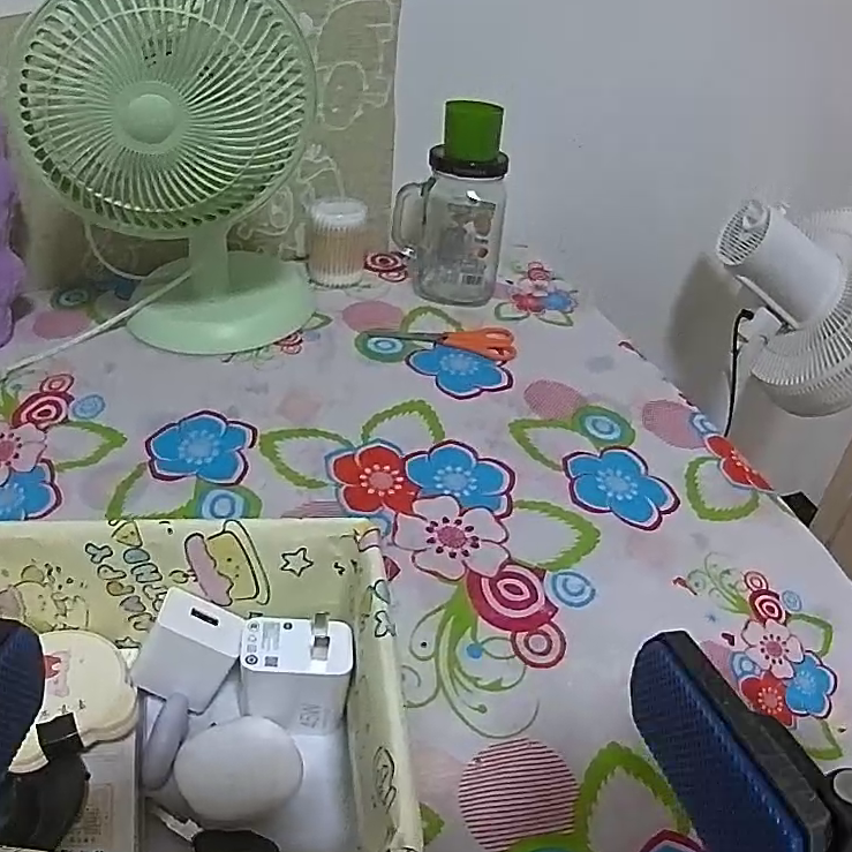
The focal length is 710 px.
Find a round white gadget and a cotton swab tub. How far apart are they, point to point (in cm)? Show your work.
Round white gadget: pixel (240, 771), depth ≈ 27.3 cm
Cotton swab tub: pixel (338, 241), depth ≈ 67.1 cm
Gap across the image ≈ 32.7 cm
Depth gap = 67.1 − 27.3 = 39.8 cm
Total distance = √(gap across the image² + depth gap²) = √(32.7² + 39.8²) = 51.5 cm
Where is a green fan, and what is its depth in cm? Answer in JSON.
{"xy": [165, 137], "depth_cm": 43.7}
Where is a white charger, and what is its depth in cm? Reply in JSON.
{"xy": [298, 656], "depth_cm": 28.3}
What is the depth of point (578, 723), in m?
0.319
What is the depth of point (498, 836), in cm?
27.4
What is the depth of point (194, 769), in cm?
27.2
